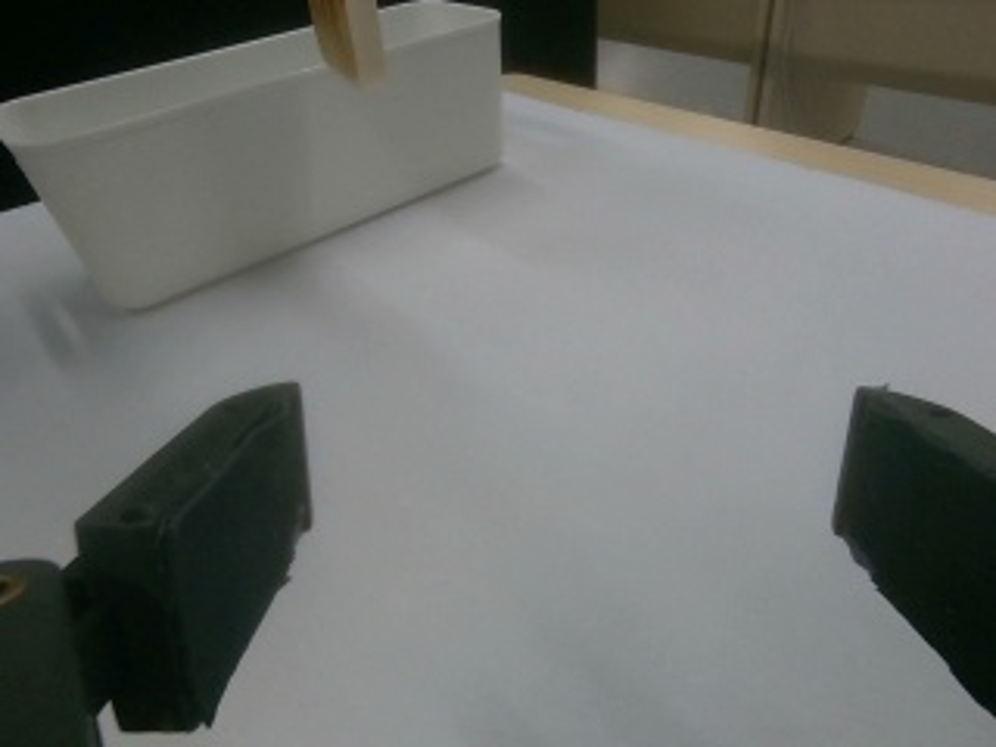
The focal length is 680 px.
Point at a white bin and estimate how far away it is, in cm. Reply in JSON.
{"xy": [200, 160], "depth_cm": 33.7}
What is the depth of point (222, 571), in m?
0.07
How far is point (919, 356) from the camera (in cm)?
27.7
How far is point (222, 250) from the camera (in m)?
0.37
